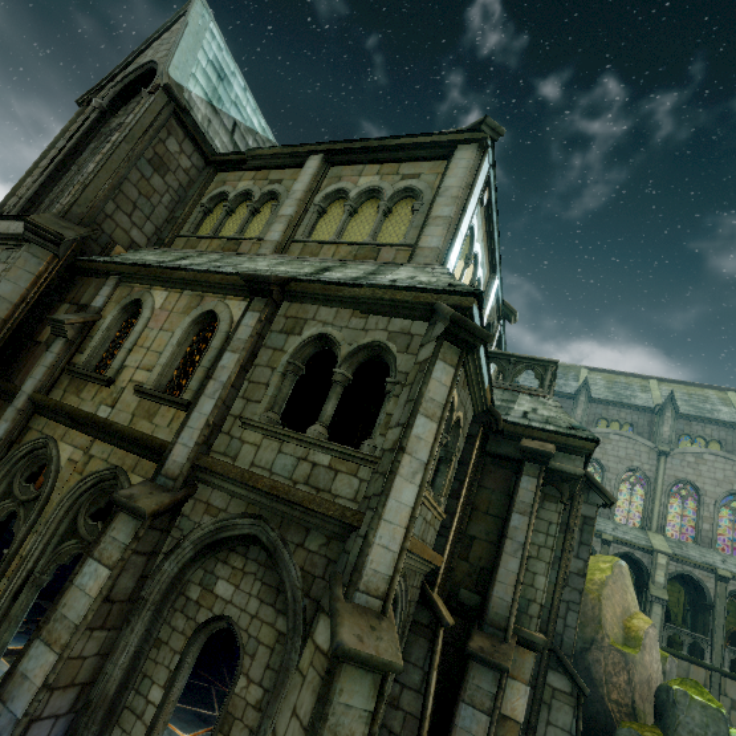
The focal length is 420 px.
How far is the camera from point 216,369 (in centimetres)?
727

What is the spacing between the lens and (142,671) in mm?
5704

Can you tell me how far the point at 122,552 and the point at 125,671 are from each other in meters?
1.71

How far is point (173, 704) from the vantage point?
548cm

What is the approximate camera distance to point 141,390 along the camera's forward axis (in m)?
7.79

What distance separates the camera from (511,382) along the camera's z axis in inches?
484

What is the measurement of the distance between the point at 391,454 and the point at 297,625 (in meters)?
2.47

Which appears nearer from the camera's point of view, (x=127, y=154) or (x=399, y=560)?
(x=399, y=560)

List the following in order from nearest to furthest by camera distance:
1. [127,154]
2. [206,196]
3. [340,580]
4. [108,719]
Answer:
[340,580] → [108,719] → [127,154] → [206,196]

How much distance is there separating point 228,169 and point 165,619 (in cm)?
1268

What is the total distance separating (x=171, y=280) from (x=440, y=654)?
9.45 m

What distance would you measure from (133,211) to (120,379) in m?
6.14

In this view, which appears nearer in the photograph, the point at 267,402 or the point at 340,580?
the point at 340,580

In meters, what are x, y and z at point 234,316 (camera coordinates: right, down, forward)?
(-2.64, -1.00, 8.23)

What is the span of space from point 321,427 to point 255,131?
15618 millimetres

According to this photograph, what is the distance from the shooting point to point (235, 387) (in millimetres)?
7127

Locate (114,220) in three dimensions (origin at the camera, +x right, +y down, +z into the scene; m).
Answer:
(-7.01, -4.05, 11.51)

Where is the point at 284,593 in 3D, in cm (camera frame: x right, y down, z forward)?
(-115, 309, 564)

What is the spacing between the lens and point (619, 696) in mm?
11046

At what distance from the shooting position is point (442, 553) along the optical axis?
27.4ft

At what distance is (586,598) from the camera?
512 inches

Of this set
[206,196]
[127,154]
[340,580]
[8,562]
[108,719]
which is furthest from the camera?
[206,196]

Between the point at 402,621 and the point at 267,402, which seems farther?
the point at 402,621
